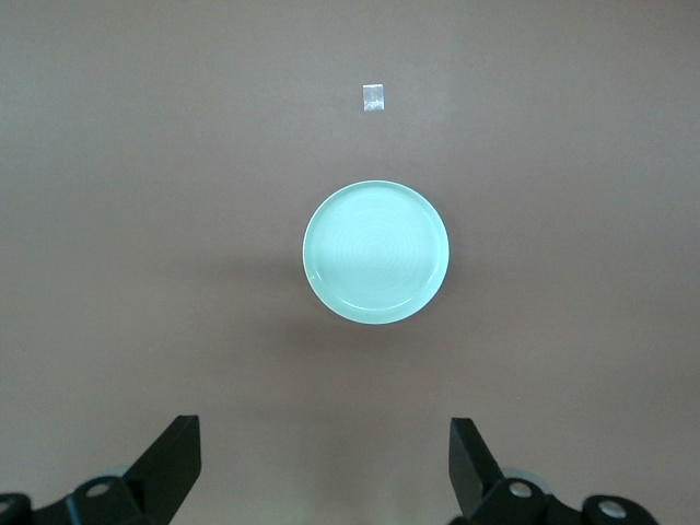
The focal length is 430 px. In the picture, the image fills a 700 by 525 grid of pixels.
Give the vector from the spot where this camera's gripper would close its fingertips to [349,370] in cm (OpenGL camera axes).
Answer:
(0.5, -8.0, -42.2)

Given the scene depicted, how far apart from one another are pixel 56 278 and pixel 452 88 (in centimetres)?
56.7

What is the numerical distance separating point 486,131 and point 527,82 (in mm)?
73

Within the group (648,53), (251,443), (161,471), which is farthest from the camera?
(251,443)

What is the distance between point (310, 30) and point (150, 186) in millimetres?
274

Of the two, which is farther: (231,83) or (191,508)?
(191,508)

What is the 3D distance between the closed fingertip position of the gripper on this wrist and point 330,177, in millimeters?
407

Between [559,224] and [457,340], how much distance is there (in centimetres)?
20.0

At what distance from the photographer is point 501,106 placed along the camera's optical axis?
51.1 centimetres

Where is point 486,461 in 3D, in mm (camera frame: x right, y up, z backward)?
(37, -54, -118)

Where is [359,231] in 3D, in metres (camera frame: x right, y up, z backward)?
(0.008, 0.046, -0.544)

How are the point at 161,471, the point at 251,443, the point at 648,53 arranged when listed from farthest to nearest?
the point at 251,443
the point at 648,53
the point at 161,471

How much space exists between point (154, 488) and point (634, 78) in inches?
24.42

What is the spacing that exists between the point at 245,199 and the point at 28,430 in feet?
1.54

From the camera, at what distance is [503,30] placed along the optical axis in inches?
19.38

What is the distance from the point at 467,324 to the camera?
22.48 inches

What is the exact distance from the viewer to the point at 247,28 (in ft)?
1.62

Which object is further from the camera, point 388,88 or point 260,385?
point 260,385

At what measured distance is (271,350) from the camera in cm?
58.2

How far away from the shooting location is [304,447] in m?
0.61

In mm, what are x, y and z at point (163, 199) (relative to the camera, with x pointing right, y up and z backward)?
(-242, 86, -538)

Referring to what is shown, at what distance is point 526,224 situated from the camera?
1.777ft

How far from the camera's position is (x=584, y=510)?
0.10m

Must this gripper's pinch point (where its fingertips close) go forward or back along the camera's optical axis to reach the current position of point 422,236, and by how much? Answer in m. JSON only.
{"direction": "forward", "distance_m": 0.379}

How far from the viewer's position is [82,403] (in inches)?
23.65

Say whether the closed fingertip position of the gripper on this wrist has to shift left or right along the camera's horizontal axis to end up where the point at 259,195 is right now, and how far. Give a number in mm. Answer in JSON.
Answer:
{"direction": "left", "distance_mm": 108}

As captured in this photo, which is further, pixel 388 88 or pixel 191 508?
pixel 191 508
